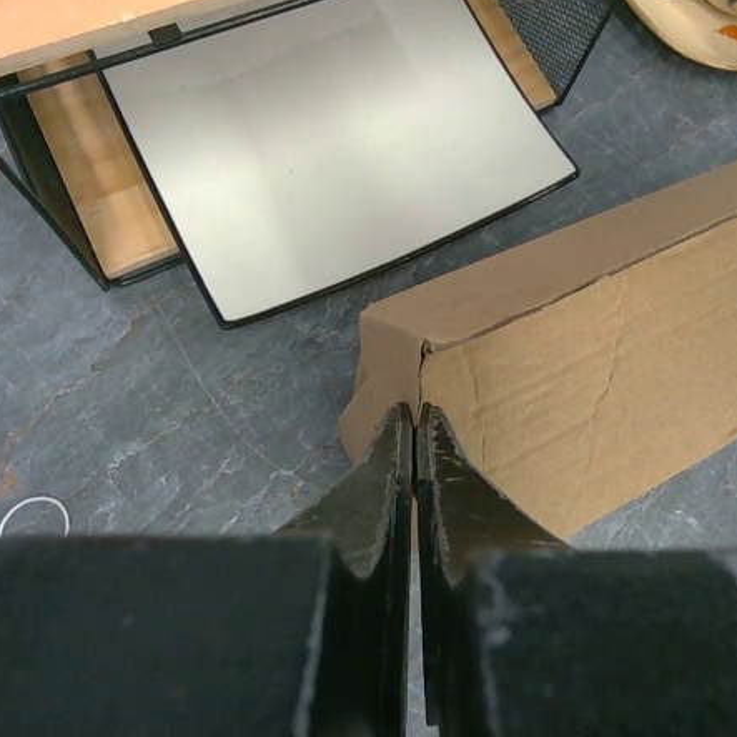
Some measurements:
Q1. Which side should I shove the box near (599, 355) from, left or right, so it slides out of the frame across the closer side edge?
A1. left

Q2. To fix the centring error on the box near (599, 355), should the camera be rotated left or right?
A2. right

